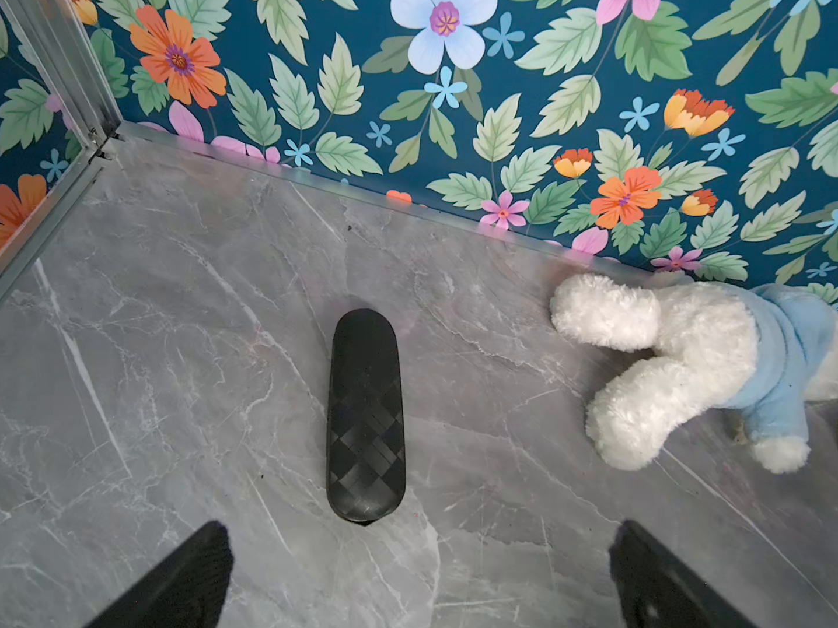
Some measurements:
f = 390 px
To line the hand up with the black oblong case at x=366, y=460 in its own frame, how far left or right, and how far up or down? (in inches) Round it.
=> left by 2 inches, down by 5 inches
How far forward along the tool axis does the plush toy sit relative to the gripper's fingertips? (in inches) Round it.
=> approx. 9 inches
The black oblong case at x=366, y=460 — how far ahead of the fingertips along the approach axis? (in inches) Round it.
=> approx. 6 inches
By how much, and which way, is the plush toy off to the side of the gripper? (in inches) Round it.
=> right by 12 inches
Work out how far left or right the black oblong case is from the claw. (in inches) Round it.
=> left by 2 inches
